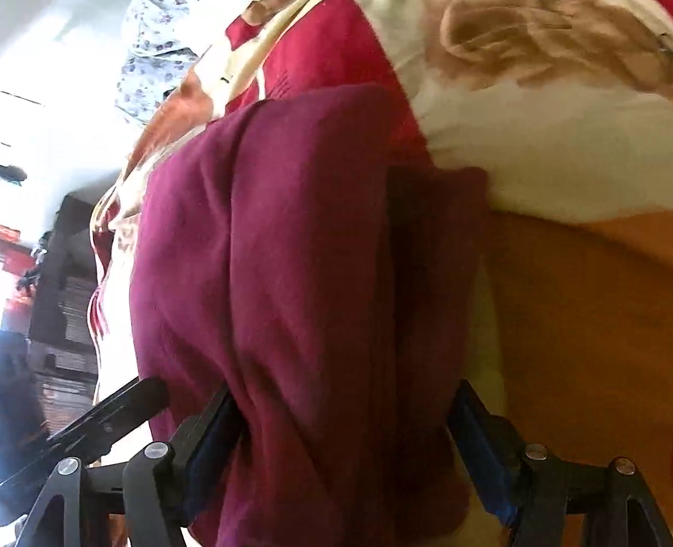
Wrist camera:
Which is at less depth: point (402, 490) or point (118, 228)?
Point (402, 490)

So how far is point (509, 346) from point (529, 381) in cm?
1.6 cm

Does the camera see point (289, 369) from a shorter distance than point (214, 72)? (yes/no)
Yes

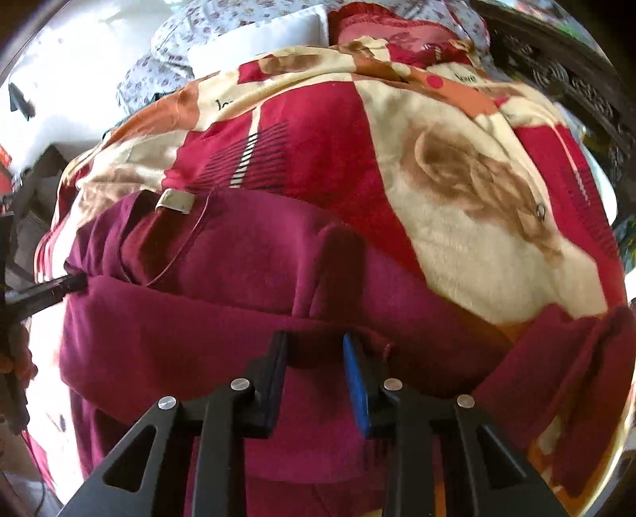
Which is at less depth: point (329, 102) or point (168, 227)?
Point (168, 227)

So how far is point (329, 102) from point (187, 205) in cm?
18.3 cm

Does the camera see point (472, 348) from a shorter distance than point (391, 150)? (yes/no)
Yes

